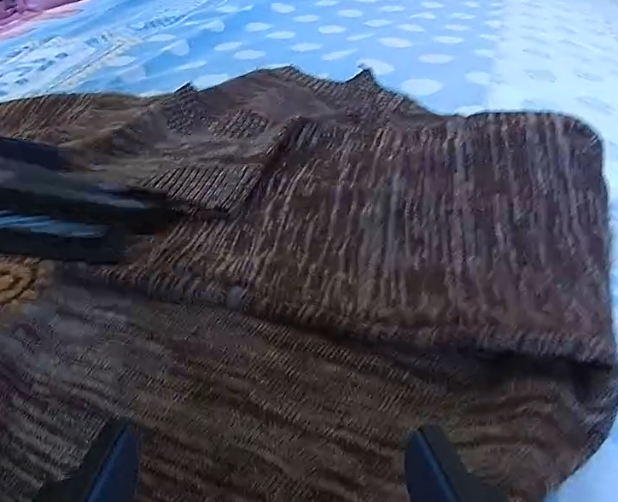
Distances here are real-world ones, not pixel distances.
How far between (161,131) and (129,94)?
99 millimetres

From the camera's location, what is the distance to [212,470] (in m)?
0.131

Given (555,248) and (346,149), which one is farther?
(346,149)

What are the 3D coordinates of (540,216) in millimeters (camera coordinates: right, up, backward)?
(97, 16, -203)

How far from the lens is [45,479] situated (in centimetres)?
12.7

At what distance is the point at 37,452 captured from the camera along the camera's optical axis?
134 mm

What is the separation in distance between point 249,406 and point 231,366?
0.057 feet

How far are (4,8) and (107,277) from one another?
3.214 ft

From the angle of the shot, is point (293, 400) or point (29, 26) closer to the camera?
point (293, 400)

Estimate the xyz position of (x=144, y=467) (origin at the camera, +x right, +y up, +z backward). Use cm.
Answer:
(-4.6, -6.1, -13.2)

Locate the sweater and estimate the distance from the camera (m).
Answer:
[348, 239], 0.204 m

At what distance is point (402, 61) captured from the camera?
0.403m

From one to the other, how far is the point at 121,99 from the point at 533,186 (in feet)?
0.953

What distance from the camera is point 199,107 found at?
12.41 inches

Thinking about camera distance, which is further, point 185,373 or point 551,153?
point 551,153

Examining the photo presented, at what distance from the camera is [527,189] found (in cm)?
21.7

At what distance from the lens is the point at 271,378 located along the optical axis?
156mm

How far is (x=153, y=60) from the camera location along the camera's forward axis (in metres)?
0.442
